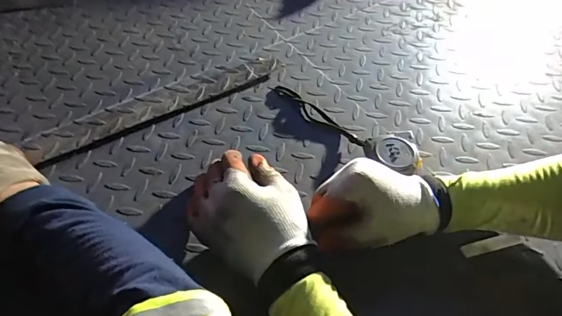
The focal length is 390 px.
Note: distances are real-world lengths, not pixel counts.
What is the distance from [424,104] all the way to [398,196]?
23.6 centimetres

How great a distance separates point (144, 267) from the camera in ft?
0.949

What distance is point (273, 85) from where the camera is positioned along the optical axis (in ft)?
1.912

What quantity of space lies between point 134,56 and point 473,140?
1.674 ft

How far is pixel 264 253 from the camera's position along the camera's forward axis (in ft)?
1.192

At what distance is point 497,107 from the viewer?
1.890ft

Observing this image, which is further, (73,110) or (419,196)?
(73,110)

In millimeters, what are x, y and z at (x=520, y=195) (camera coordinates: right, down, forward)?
(239, 37, 393)

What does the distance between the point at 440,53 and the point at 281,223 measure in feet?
1.476

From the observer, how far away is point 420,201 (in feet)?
1.330

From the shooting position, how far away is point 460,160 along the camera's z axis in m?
0.513

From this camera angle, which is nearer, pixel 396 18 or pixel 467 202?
pixel 467 202

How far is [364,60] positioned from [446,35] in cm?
17.1

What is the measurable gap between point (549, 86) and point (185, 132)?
0.559m

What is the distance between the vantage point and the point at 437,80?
0.606m

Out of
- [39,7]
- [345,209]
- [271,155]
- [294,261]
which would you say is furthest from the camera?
[39,7]

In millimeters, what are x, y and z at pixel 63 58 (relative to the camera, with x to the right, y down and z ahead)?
(-335, -154, 605)

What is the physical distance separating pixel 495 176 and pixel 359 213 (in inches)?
6.08

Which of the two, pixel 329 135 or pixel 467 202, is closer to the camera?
pixel 467 202

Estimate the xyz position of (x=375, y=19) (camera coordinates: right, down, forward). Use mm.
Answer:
(170, -249, 707)

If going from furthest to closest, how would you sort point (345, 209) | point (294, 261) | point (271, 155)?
point (271, 155) → point (345, 209) → point (294, 261)

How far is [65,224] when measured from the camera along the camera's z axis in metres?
0.354

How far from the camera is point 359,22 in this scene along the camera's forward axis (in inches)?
27.29
